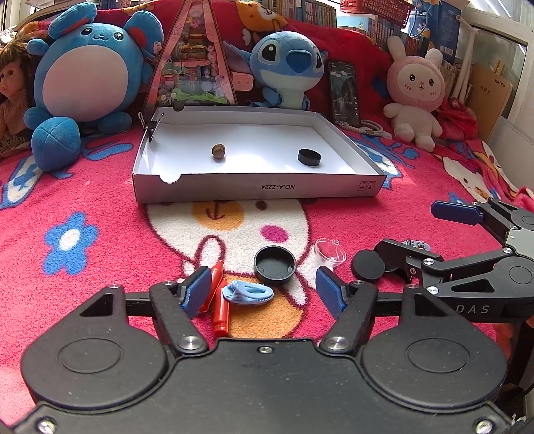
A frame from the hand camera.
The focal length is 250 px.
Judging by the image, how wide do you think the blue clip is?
1.6 cm
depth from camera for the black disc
21.1 cm
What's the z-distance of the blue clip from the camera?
16.3 cm
